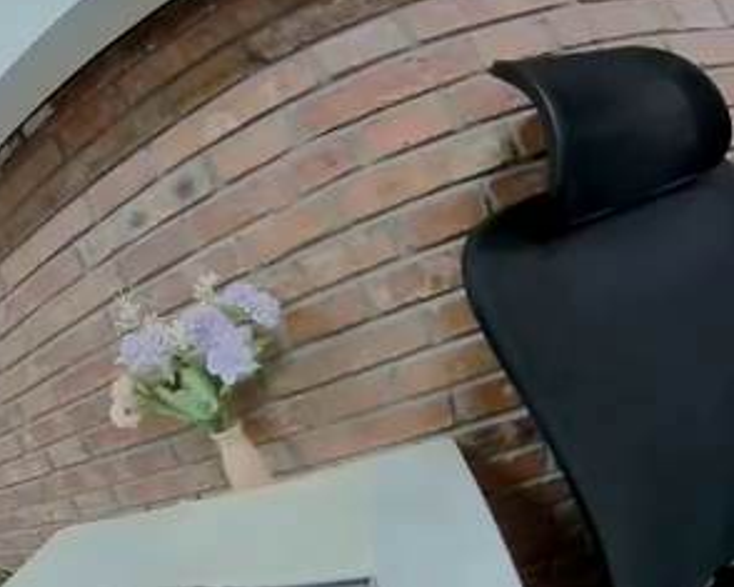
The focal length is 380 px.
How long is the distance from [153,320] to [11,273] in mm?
392

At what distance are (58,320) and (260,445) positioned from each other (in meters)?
0.406

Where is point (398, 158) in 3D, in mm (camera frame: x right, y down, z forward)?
(43, -167, 499)

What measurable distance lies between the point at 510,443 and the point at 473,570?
0.268 meters

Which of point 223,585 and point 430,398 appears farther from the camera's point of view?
point 430,398

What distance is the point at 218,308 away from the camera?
42.4 cm

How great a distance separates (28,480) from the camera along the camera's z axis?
508mm

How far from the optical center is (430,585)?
284 mm

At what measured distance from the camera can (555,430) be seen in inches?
12.42

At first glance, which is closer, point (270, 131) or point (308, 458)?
point (270, 131)

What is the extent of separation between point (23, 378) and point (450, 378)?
73.6 cm

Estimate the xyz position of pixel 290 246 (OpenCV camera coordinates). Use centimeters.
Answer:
(-9.5, -6.4, 50.0)

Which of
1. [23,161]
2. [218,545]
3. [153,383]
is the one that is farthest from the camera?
[23,161]

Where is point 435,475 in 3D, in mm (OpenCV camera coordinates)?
(95, 216, 448)

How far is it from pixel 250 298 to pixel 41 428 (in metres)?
0.526

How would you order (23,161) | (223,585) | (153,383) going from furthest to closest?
(23,161) > (153,383) > (223,585)

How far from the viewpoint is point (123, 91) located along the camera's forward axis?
0.467m

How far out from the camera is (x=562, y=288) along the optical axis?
0.353 metres

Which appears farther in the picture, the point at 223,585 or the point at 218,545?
the point at 218,545

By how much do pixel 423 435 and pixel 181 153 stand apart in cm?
51.5

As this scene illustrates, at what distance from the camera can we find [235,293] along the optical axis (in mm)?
455

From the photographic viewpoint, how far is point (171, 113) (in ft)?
1.560

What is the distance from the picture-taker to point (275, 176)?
49.2 cm
